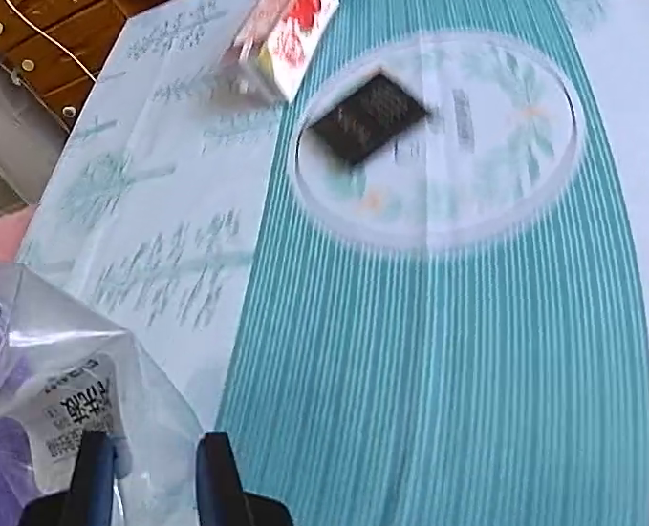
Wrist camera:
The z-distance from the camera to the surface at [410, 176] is 0.356 meters.
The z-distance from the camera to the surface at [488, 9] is 0.421 meters.
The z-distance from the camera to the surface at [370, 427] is 0.275 meters.
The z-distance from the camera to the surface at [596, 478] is 0.225 meters.
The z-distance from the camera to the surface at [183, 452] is 0.136 meters.
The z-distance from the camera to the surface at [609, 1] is 0.381 meters.
